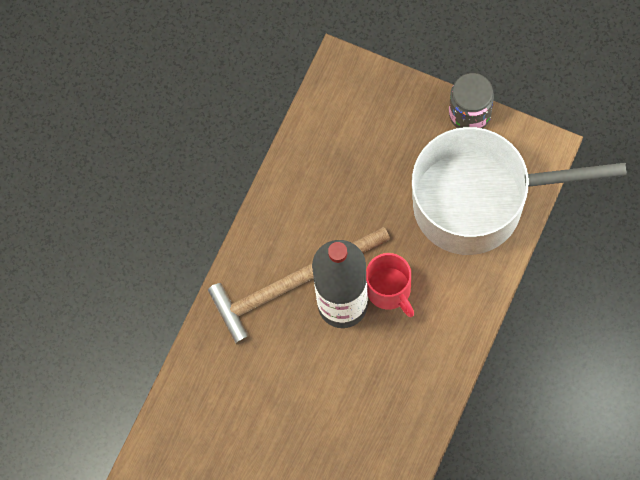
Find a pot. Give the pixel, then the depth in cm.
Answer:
[479, 189], 314.7 cm

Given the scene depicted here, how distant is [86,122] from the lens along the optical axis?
12.987 feet

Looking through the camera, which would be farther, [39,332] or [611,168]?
[39,332]

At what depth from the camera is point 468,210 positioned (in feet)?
10.287

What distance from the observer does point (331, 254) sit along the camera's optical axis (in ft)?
9.180

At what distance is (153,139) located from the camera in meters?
3.940

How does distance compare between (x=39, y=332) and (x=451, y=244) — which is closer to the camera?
(x=451, y=244)

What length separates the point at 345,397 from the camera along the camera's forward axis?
9.987 ft

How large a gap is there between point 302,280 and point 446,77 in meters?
1.022

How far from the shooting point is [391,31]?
3.998 metres

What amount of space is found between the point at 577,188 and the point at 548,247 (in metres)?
0.151

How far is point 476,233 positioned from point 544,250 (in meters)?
0.736

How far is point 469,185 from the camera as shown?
3150mm

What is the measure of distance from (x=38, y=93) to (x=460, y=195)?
1247 mm

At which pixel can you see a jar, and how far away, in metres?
(471, 101), 3.089 metres

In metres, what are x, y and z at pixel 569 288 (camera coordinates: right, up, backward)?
(0.538, -0.104, -3.797)

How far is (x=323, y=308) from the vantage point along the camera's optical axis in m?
3.005

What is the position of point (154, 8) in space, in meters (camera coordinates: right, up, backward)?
(-0.379, 0.530, -4.039)

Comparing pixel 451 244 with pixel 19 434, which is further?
pixel 19 434
